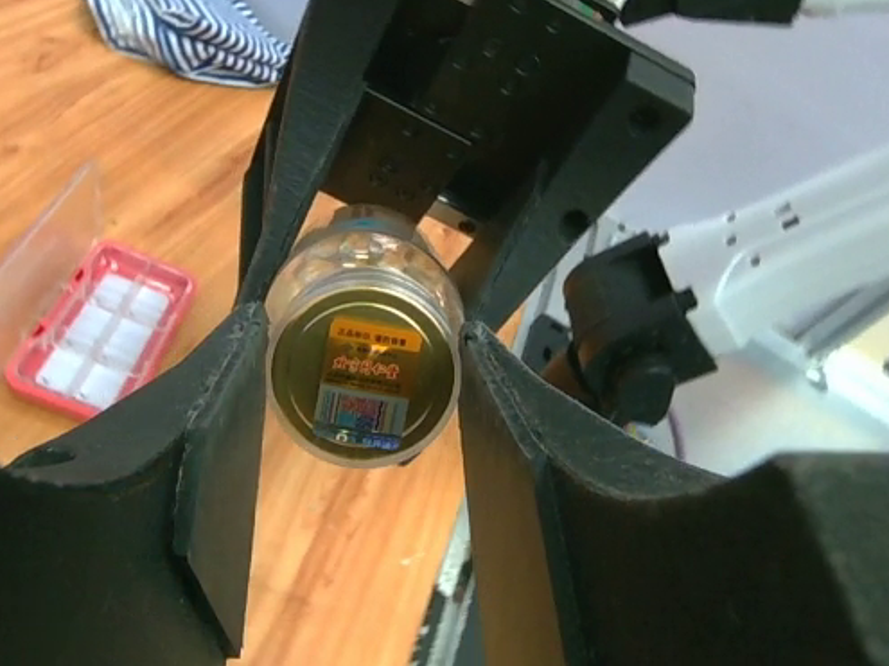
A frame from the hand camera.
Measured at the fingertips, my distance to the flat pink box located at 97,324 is 29.2 cm.
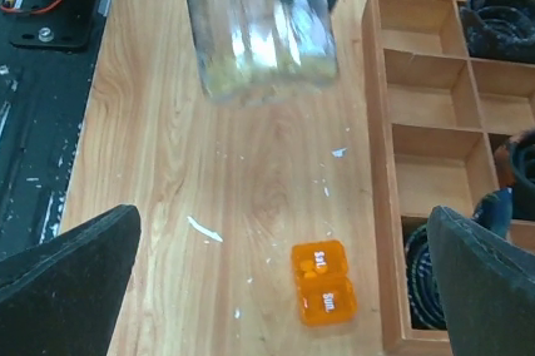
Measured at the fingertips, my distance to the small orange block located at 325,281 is 21.5 cm.
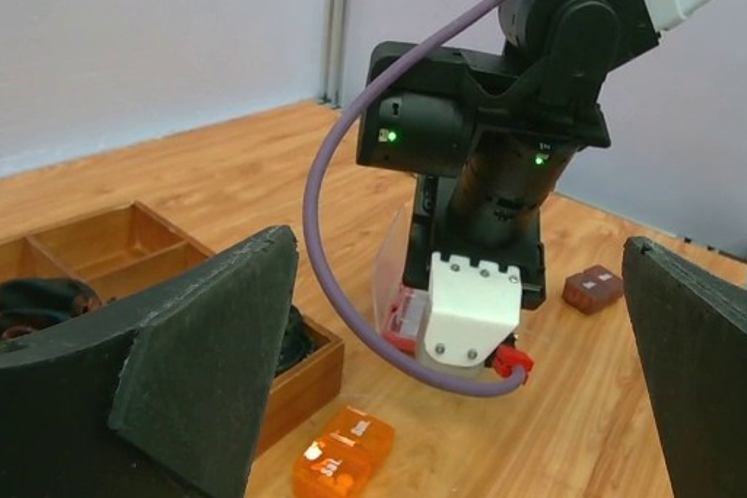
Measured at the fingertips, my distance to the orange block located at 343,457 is 24.6 cm.
